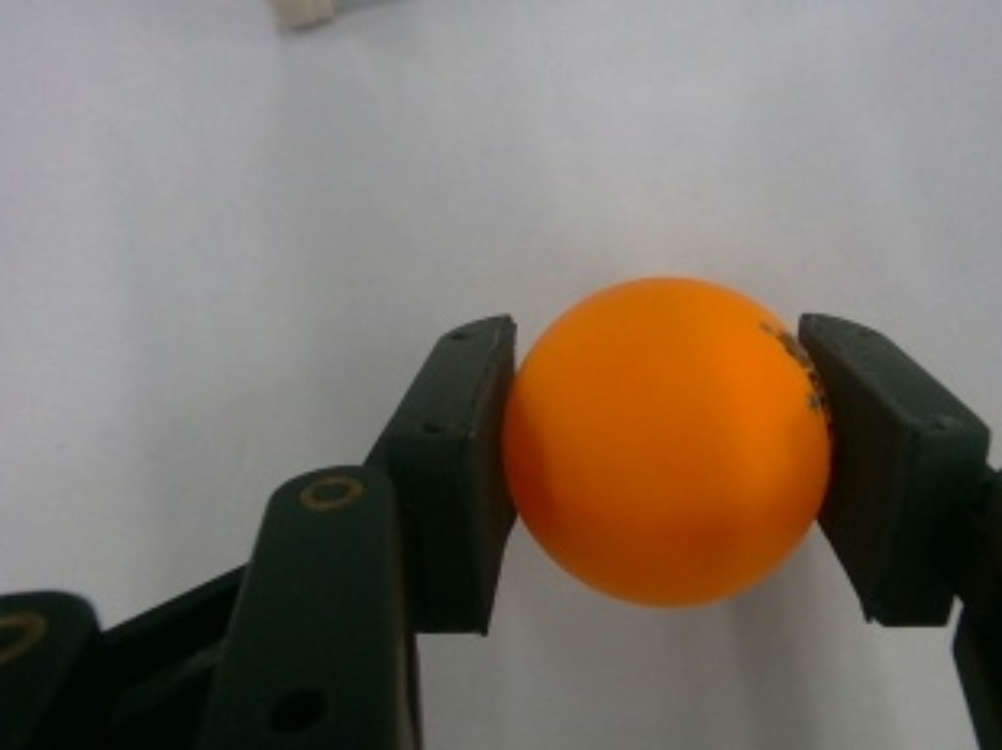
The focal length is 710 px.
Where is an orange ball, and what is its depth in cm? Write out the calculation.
Position in the image: (667, 431)
Opposite edges: (505, 441), (829, 441)
Apparent size = 829 - 505 = 324 px
Actual size ≈ 4.0 cm
Distance = focal length · actual size / apparent size = 710 · 4.0 / 324 = 8.8 cm
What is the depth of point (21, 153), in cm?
13.4
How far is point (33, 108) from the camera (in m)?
0.14
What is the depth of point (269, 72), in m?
0.13
